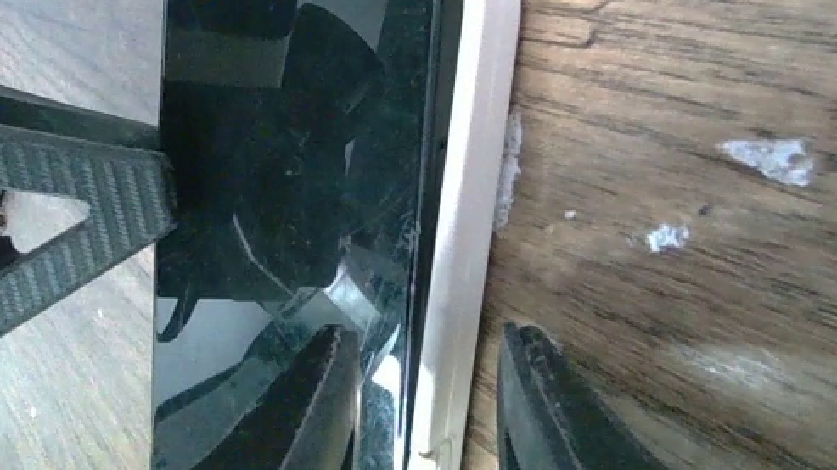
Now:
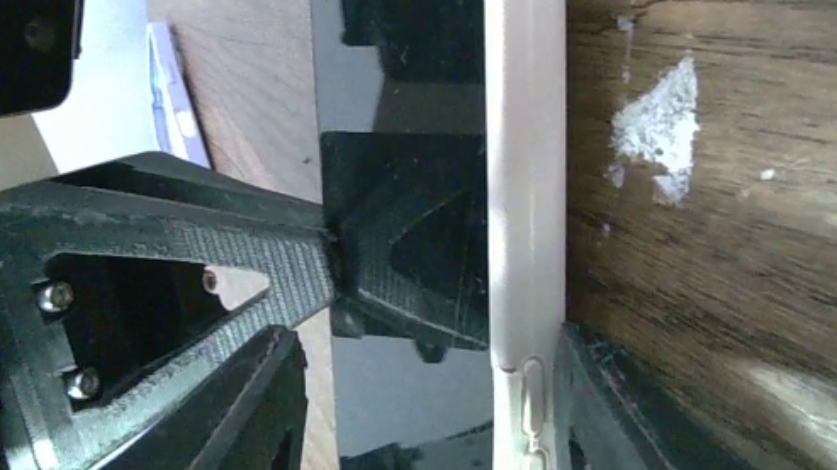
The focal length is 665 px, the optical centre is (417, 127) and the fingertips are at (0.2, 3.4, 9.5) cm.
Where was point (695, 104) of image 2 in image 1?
[518, 151]
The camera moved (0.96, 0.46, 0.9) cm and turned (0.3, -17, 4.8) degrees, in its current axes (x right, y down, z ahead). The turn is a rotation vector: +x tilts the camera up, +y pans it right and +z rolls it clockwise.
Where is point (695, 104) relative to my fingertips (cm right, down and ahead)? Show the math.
Same point in image 1: (518, 151)
Lens distortion: small
With the camera's turn undone = (518, 151) rotated by (-0.3, 17, -4.8) degrees = (738, 139)
Parallax in x = 738 - 695 = 43 px
Pixels from centre = 738 - 417 = 321 px
Depth = (focal length * move right - pixels from centre * move ahead) / parallax = (665 * 0.96 - 321 * 0.9) / 43 = (638.4 - 288.9) / 43 = 349.5 / 43 = 8.1 cm
Right of the camera = (x - centre x) * depth / focal length = (695 - 417) * 8.1 / 665 = 3.4 cm
Down from the camera = (y - centre y) * depth / focal length = (104 - 127) * 8.1 / 665 = -0.3 cm
From the fingertips = (right, down, depth) - fingertips = (3.4, -0.3, 8.1) - (0.2, 3.4, 9.5) = (3.2, -3.7, -1.4) cm
Between the fingers? no
